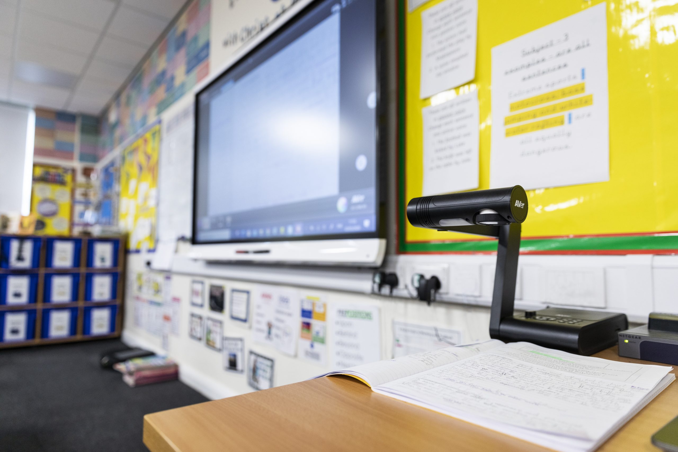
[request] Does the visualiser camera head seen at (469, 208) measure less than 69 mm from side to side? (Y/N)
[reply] Y
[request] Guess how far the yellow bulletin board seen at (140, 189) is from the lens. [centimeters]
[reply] around 371.2 cm
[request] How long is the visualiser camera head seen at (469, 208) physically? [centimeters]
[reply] around 19.3 cm
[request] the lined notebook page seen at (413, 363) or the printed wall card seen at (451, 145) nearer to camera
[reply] the lined notebook page
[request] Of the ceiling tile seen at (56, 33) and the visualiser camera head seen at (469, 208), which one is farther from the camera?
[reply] the ceiling tile
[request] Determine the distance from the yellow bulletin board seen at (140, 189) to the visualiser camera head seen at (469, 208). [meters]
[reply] around 3.477 m
